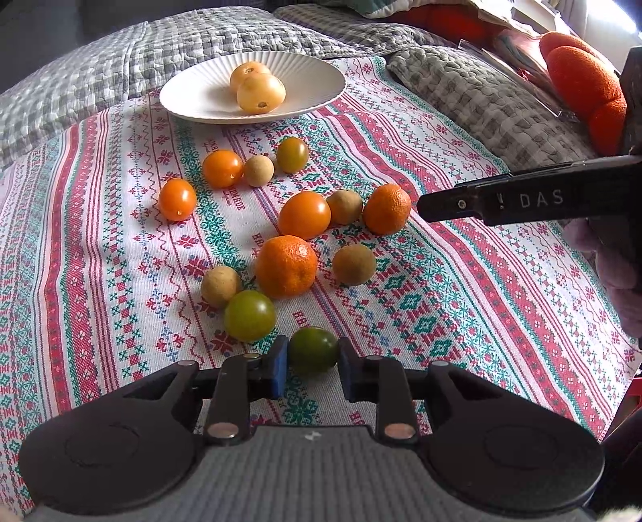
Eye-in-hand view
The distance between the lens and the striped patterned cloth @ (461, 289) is 195 mm.
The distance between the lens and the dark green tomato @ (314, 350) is 143 mm.
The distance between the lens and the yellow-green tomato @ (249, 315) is 156 mm.
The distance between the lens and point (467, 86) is 318 mm.
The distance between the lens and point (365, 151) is 277 mm.
